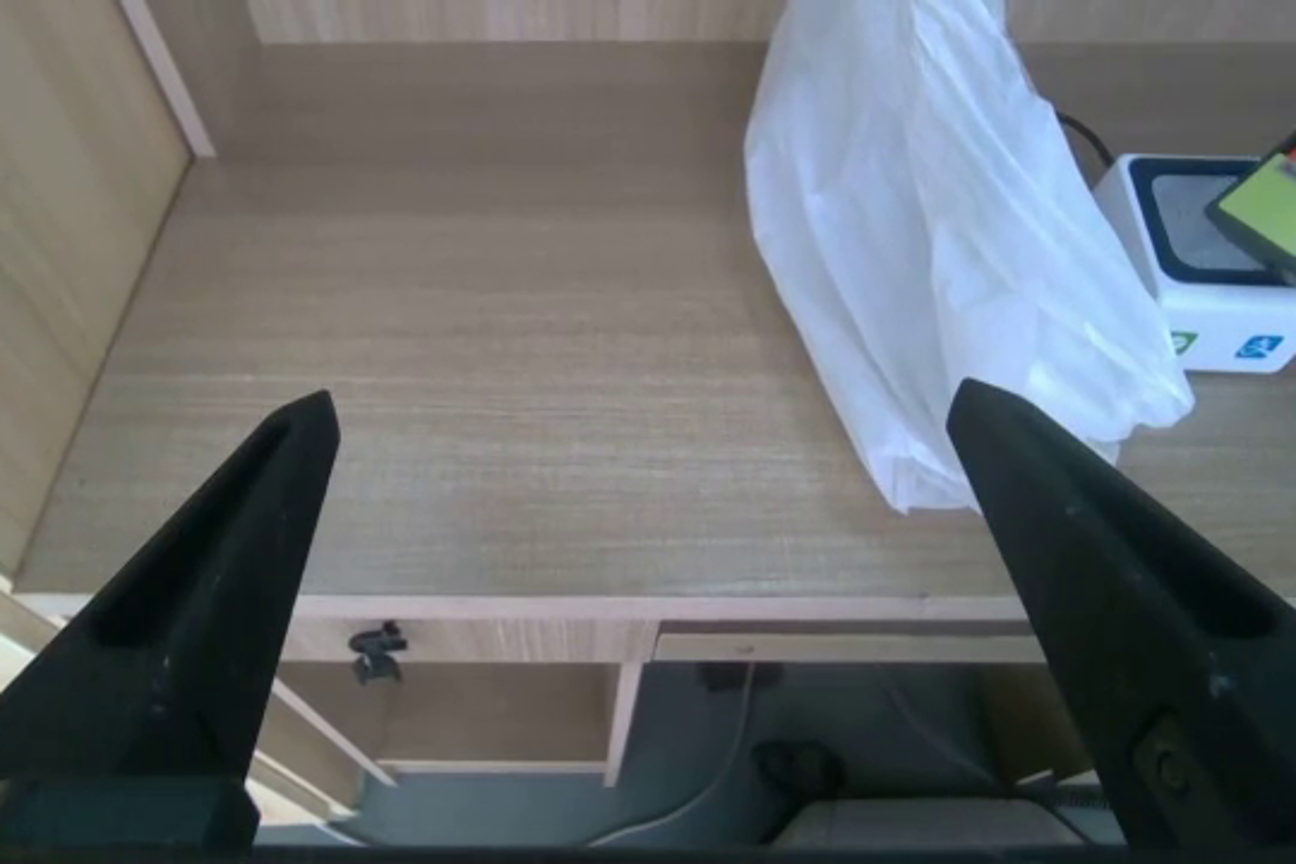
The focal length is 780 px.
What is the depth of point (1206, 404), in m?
0.43
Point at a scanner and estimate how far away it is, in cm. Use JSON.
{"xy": [1220, 318], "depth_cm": 40.8}
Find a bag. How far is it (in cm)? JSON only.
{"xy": [951, 241], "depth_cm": 33.1}
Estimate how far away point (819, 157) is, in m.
0.41
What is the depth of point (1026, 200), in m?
0.31
